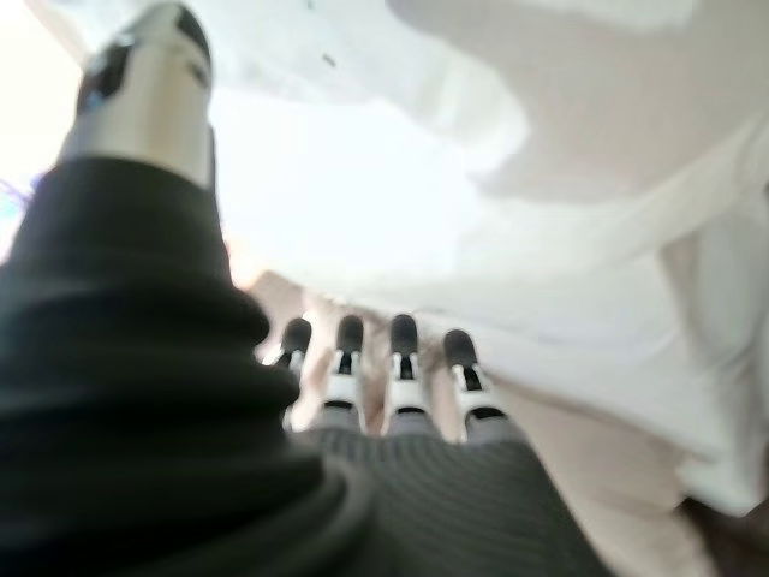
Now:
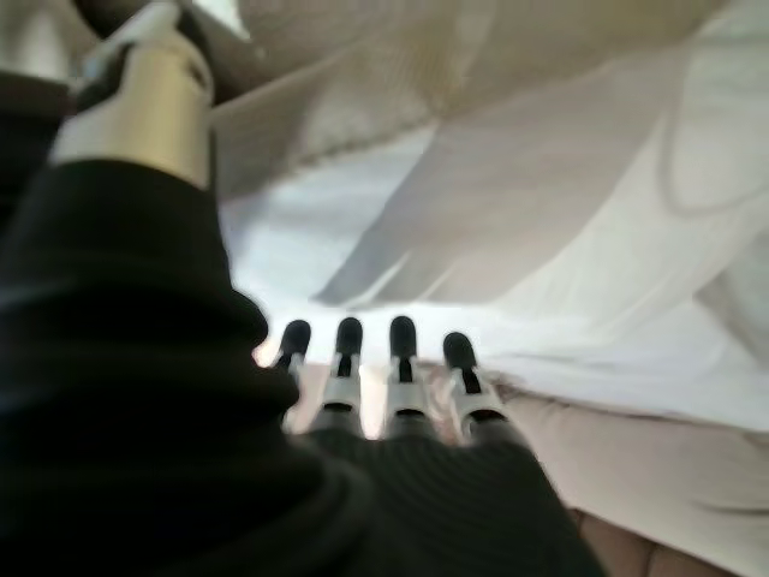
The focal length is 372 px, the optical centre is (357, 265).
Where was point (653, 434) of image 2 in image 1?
[564, 424]
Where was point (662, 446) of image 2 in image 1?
[569, 436]
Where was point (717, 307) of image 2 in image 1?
[683, 293]
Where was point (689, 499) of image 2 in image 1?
[577, 489]
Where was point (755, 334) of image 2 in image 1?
[704, 333]
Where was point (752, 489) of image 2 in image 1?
[638, 493]
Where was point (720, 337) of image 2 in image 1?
[673, 324]
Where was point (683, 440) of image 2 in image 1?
[590, 434]
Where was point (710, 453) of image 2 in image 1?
[611, 451]
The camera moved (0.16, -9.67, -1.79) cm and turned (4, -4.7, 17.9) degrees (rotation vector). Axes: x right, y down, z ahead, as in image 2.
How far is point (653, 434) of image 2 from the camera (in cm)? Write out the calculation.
In image 1: (564, 424)
Lens distortion: too large to triangulate
Estimated depth ≈ 67.8 cm
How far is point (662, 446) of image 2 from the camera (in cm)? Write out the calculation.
In image 1: (569, 436)
Lens distortion: too large to triangulate
Estimated depth ≈ 66.2 cm
